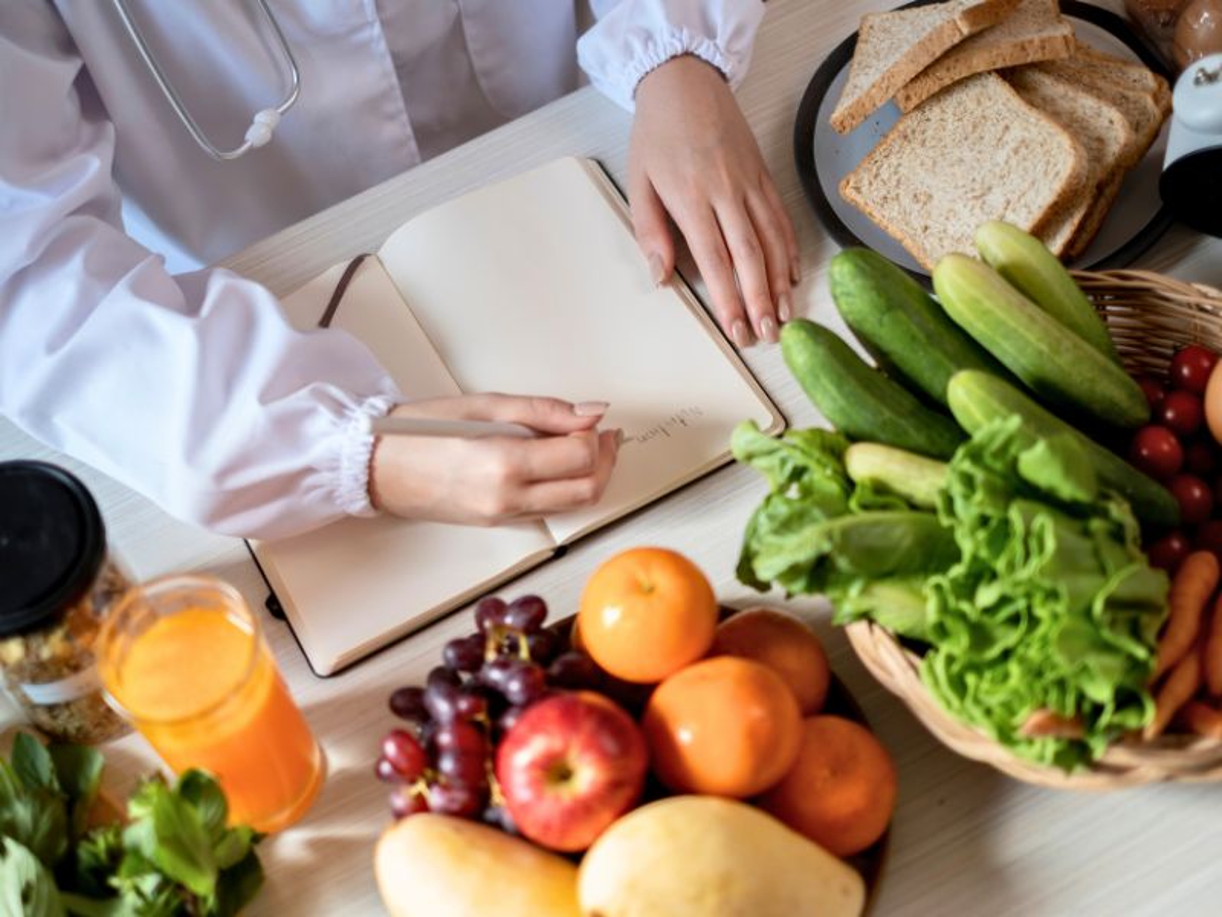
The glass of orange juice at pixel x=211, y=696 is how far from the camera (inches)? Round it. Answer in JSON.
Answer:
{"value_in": 36}
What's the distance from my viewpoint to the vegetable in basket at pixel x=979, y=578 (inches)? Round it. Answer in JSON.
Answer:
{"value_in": 33}
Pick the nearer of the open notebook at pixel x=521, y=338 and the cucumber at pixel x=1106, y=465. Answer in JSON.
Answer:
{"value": "cucumber"}
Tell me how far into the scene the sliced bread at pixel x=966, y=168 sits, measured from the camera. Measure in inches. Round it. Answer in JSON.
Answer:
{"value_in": 46}
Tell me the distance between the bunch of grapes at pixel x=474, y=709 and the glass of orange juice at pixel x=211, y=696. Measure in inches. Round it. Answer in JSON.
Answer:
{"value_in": 5}
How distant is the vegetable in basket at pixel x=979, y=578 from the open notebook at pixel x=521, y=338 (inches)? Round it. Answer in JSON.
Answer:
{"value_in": 15}
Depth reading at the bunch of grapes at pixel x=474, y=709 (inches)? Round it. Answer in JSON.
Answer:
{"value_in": 35}
